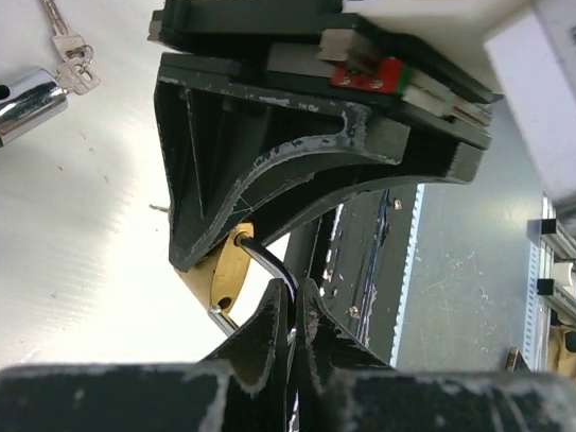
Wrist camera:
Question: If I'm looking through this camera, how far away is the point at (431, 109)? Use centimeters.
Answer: ~10.6 centimeters.

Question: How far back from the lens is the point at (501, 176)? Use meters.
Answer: ~0.626 meters.

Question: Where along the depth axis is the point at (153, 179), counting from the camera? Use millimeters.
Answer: ~270 millimeters.

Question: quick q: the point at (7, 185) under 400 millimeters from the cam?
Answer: Yep.

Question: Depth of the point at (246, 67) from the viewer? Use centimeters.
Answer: ~12.2 centimeters.

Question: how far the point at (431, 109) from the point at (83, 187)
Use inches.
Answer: ~8.1 inches.

